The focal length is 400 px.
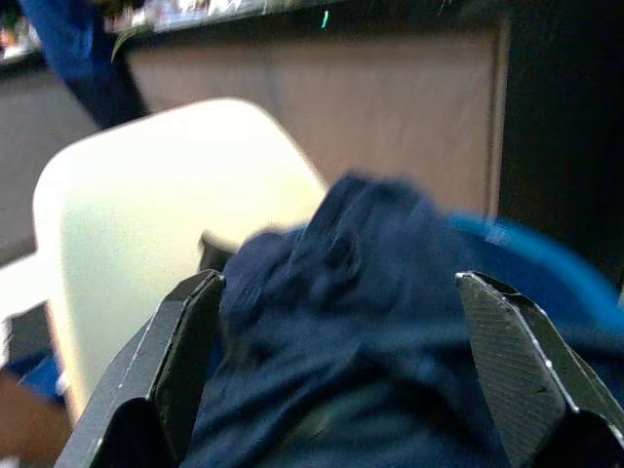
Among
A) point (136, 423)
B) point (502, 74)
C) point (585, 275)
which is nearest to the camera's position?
point (136, 423)

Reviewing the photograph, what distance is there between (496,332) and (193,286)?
7.2 cm

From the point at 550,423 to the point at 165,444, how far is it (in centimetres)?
6.8

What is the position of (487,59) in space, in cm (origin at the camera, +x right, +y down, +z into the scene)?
(24.6, -24.7, 56.6)

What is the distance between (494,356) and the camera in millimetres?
91

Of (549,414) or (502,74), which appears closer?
(549,414)

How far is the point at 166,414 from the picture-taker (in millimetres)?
70

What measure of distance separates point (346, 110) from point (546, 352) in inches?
34.92

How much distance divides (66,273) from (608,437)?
376 millimetres

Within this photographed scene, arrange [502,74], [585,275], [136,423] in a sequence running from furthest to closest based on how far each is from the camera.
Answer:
[502,74] → [585,275] → [136,423]

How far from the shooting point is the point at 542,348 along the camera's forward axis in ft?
0.248

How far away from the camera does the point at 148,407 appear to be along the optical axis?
0.066m

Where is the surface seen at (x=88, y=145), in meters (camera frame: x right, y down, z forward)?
(-0.221, -0.085, 0.386)

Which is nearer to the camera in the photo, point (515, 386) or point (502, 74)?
point (515, 386)

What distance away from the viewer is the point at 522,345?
0.080 m

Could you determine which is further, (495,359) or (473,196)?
(473,196)

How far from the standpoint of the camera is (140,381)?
0.068 meters

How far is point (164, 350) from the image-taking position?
0.244 ft

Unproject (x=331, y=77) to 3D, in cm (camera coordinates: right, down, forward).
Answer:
(3.6, -34.6, 88.7)

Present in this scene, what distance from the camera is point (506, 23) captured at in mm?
519

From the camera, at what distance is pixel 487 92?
59.6 cm

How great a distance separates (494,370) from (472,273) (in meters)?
0.026

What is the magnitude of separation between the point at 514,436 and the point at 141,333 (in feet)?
0.257
